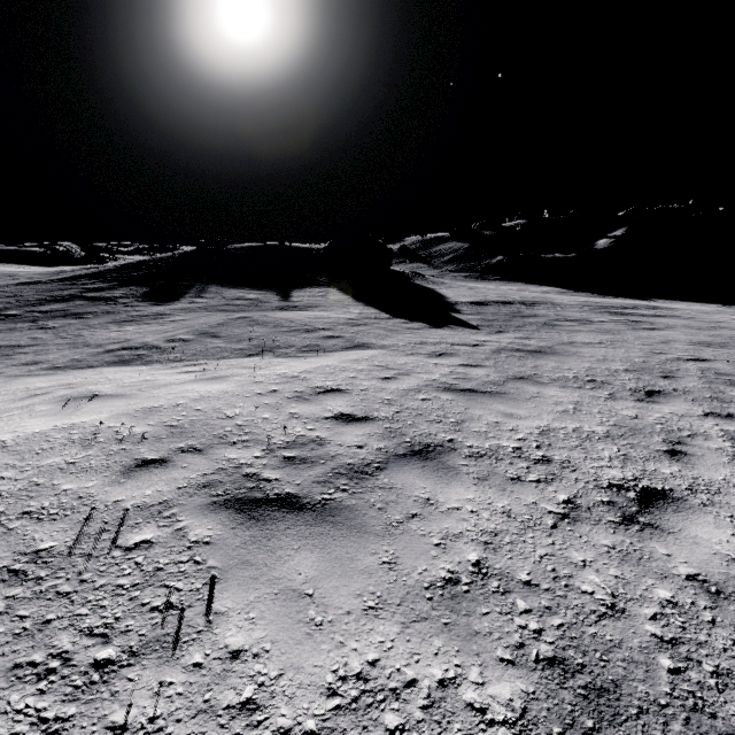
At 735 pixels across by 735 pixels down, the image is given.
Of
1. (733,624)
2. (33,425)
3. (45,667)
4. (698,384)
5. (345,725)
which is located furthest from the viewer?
(698,384)

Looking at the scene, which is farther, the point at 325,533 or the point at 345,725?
the point at 325,533

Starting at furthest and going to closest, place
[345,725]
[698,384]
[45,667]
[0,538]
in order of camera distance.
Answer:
[698,384]
[0,538]
[45,667]
[345,725]

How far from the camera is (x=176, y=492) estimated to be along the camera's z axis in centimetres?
317

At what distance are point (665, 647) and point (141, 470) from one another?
13.4ft

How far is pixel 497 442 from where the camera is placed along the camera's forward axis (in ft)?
14.9

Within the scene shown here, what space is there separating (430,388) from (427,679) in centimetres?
465

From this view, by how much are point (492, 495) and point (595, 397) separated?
4.10 meters

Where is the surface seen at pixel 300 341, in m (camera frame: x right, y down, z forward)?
(-1.85, -0.71, 10.13)

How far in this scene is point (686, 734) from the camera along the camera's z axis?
1.73 m

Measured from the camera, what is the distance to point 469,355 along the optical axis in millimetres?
8984

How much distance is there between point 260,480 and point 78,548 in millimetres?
1348

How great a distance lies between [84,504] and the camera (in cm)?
292

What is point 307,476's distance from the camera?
3553 mm

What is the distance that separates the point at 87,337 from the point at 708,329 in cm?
2105

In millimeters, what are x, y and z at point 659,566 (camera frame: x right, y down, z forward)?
(2128, 1451, 2676)

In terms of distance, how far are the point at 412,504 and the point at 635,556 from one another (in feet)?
5.57

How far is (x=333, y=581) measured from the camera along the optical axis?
95.3 inches

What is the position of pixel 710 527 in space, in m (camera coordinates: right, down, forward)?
(2.90, 1.36, 3.11)

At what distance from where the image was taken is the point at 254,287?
20656 mm

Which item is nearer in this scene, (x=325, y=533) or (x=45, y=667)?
(x=45, y=667)

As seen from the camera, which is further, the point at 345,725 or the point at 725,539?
the point at 725,539

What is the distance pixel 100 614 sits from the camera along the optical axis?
2.07 metres
